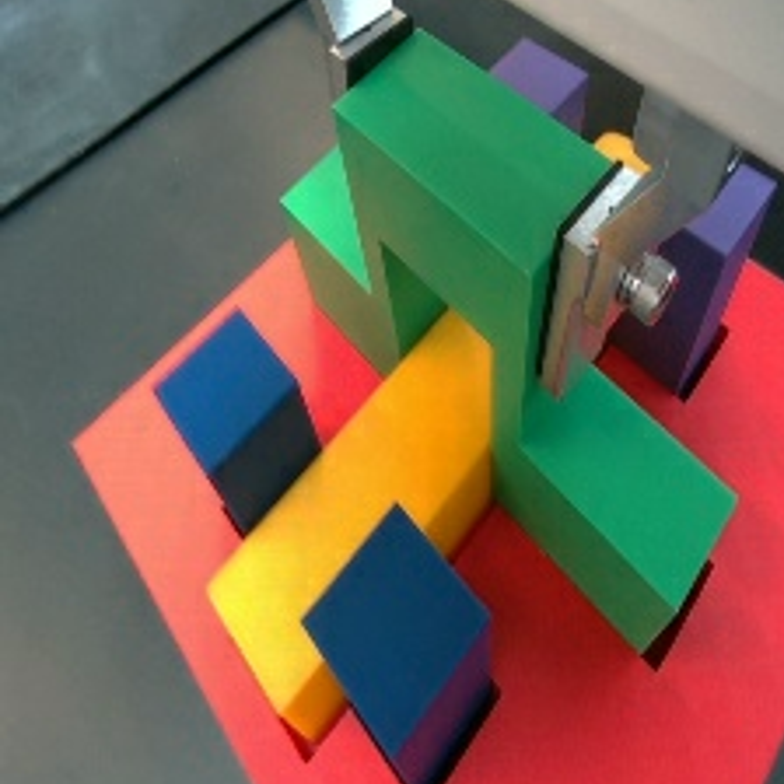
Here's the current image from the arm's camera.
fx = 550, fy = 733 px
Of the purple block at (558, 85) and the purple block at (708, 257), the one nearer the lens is the purple block at (708, 257).
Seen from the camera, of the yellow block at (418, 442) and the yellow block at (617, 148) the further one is the yellow block at (617, 148).
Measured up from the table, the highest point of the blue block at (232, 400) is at 11cm.
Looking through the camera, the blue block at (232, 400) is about 15cm away.
